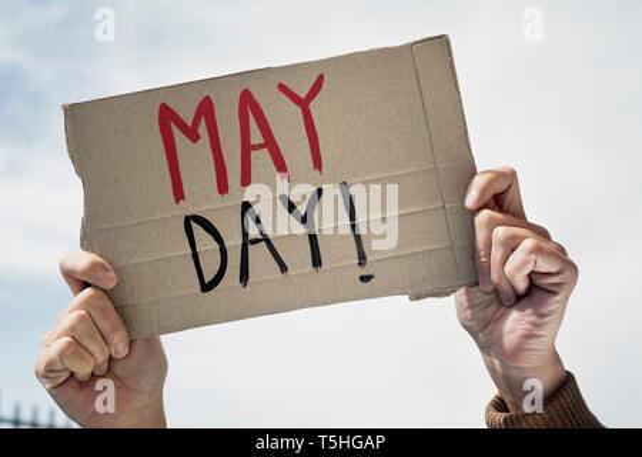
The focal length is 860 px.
How far into the scene is the brown cardboard, counting from the camera? approximately 23.4 inches
Check: the surface at x=218, y=216 nearer than 40 inches to camera? yep
At what distance from the camera does the surface at x=307, y=269 appear? approximately 23.4 inches
If I drew a straight line from the brown cardboard seen at x=353, y=150 to the surface at x=218, y=216, how long would it be? approximately 4.1 inches
Find the distance between the surface at x=539, y=374 and the camera. approximately 24.5 inches
distance camera the surface at x=124, y=390 approximately 25.2 inches
